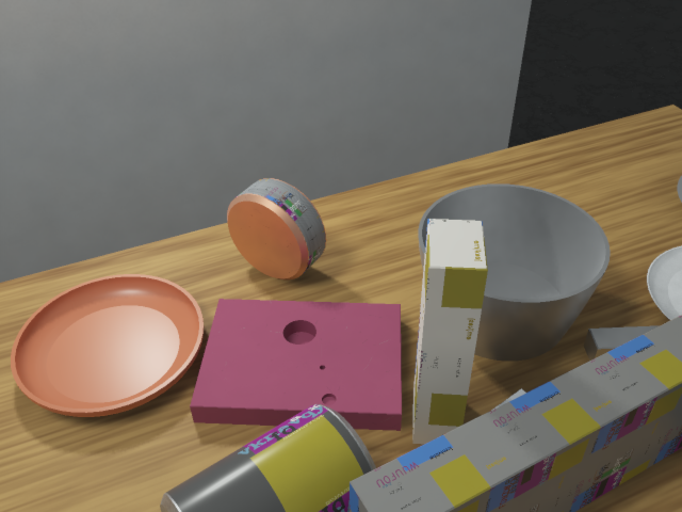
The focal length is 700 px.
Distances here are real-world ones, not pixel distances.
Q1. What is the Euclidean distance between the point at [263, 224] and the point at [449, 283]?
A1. Approx. 0.230 m.

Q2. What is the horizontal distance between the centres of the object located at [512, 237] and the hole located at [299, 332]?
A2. Approx. 0.166 m.

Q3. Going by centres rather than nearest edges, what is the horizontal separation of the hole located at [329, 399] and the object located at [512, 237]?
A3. Approx. 0.173 m.

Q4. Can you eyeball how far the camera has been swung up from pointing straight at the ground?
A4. Approx. 50°.

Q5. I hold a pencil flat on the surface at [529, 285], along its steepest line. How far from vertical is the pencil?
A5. Approx. 90°.

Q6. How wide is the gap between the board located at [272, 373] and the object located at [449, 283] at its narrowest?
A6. Approx. 0.008 m.

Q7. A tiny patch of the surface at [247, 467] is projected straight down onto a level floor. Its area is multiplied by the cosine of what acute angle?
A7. Approx. 11°.

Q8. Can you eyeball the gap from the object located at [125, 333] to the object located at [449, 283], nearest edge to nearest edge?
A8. Approx. 0.163 m.

